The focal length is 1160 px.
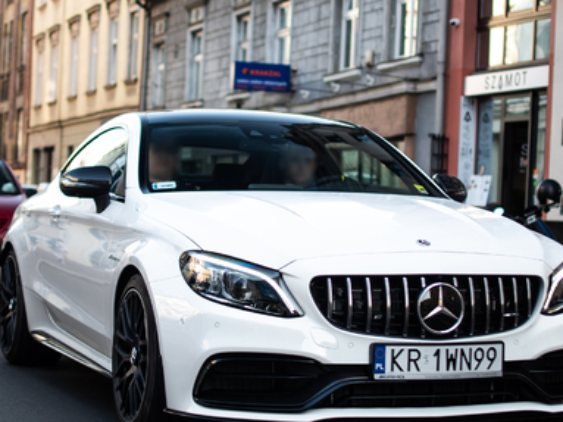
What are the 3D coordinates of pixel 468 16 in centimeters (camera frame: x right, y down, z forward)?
(326, -339, 2016)

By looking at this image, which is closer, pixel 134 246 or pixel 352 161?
pixel 134 246

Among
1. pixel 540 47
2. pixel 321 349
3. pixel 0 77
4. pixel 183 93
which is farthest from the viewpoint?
pixel 0 77

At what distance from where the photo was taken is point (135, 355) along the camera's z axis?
492cm

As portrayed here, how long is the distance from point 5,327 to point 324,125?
2.62 metres

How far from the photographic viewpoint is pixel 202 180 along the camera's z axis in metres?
5.59

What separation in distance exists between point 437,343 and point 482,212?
49.7 inches

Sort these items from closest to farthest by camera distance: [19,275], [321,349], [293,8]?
1. [321,349]
2. [19,275]
3. [293,8]

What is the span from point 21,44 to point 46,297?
158ft

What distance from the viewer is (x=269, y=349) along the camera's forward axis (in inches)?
168

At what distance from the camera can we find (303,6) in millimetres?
26487

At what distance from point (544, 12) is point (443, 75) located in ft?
8.49

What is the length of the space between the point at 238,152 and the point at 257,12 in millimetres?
23647

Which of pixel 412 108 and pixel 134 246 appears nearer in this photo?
pixel 134 246

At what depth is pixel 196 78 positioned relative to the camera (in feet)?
109

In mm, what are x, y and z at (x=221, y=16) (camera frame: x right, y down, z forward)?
(-1620, -5225, 31265)

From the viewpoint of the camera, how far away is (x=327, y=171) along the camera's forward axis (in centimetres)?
579

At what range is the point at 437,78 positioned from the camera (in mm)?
20747

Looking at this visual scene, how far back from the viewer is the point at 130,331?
197 inches

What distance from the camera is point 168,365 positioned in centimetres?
452

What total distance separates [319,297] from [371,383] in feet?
1.22

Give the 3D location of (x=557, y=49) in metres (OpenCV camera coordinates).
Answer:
(4.26, -2.50, 17.75)

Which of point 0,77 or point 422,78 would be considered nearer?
point 422,78
